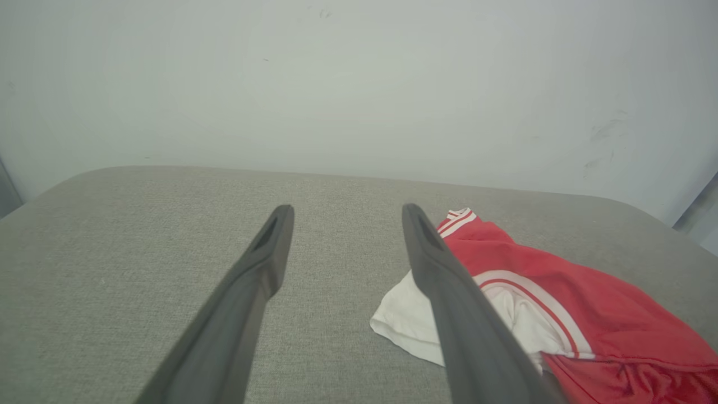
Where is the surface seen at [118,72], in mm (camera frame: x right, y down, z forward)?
(-464, -232, 519)

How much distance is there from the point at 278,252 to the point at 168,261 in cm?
24.7

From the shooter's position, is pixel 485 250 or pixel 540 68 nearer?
pixel 485 250

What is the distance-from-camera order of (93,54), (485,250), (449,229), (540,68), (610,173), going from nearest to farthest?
1. (485,250)
2. (449,229)
3. (93,54)
4. (540,68)
5. (610,173)

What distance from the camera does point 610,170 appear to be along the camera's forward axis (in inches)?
29.71

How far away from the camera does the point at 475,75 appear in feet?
1.93

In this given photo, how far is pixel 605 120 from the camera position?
67.5 centimetres

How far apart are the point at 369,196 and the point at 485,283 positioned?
0.697 feet

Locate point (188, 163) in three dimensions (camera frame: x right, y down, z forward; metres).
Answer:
(-0.383, -0.065, 0.623)

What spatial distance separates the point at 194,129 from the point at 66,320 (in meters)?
0.47

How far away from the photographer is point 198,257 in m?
0.27

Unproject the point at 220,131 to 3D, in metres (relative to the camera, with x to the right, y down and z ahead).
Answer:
(-0.296, -0.131, 0.595)

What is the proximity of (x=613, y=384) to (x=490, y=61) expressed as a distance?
1.911 ft

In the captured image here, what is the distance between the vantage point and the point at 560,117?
65.9 centimetres

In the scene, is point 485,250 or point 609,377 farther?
point 485,250

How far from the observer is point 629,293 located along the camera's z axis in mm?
228

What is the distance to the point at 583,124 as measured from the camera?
26.51 inches

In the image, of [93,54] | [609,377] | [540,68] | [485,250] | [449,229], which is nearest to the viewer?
[609,377]

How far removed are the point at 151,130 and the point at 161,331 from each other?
20.80 inches

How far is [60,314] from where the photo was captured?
20.8 cm

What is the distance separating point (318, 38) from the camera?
526mm

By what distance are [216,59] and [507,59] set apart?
1.957 feet

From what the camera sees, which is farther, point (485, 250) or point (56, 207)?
point (56, 207)
